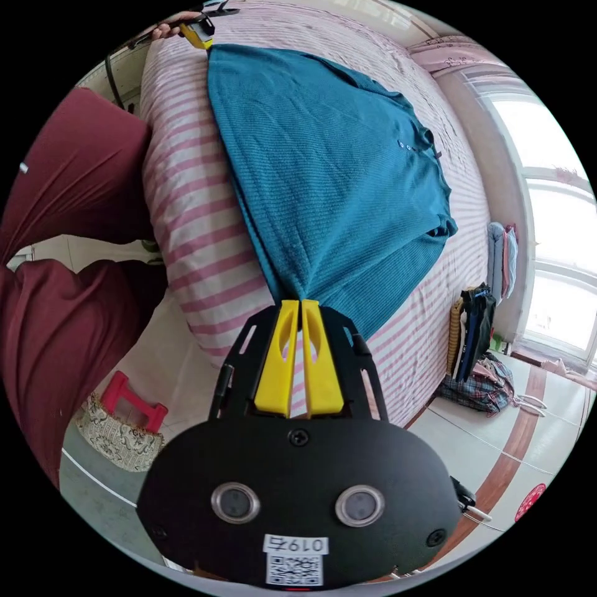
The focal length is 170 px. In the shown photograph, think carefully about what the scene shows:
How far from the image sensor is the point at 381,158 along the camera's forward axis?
22.8 cm

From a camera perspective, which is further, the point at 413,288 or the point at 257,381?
the point at 413,288

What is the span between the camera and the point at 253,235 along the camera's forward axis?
163 mm

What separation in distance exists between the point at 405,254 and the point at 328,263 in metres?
0.204

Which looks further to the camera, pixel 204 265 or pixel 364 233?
pixel 364 233

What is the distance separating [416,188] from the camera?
0.929ft

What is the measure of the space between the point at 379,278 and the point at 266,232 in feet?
0.694

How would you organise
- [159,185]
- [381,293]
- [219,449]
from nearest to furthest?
[219,449]
[159,185]
[381,293]

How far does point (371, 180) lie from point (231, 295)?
0.274 metres

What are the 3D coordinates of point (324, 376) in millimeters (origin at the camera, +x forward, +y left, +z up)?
(70, -12, -32)

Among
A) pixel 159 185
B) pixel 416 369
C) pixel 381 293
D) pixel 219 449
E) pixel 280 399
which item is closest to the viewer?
pixel 219 449

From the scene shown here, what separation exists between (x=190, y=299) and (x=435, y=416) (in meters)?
1.606

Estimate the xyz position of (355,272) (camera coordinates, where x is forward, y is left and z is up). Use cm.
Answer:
(23.2, -8.1, 4.0)

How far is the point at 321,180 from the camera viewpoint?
7.46 inches

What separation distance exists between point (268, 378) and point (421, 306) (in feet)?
1.418

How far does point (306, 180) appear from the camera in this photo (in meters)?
0.181

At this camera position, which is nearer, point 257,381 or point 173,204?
point 257,381

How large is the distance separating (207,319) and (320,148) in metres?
0.267

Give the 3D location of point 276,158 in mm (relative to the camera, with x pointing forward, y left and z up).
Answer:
(166, 25, 170)

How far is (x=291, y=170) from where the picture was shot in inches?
6.84

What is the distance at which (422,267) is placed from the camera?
332mm

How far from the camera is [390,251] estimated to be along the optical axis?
9.98 inches

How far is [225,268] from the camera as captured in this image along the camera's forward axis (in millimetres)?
178
